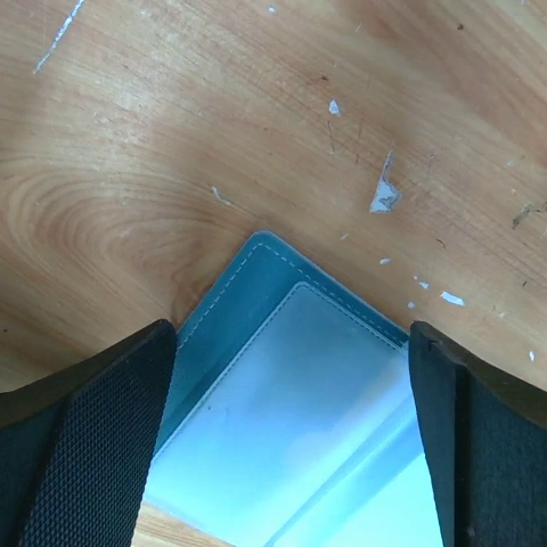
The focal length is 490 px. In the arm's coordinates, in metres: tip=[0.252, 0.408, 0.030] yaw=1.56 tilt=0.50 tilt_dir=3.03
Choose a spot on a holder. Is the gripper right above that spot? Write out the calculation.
Holder: at (288, 393)
Where the gripper would land: (291, 326)
Offset right in the image ≈ -0.001 m
Offset up in the image ≈ -0.025 m
Image right, in the arm's axes = (cos(yaw), sin(yaw)) = (cos(1.56), sin(1.56)) = (0.011, 1.000)
Image up, in the arm's axes = (-sin(yaw), cos(yaw)) = (-1.000, 0.011)
Move = offset right × image right + offset up × image up = -0.001 × (0.011, 1.000) + (-0.025) × (-1.000, 0.011) = (0.025, -0.001) m
Goal = tip + move = (0.252, 0.408) + (0.025, -0.001) = (0.277, 0.407) m
Distance to move = √(0.025² + (-0.001)²) = 0.025 m
Lined up (within 0.02 m)? 0.025 ≥ 0.02, so no
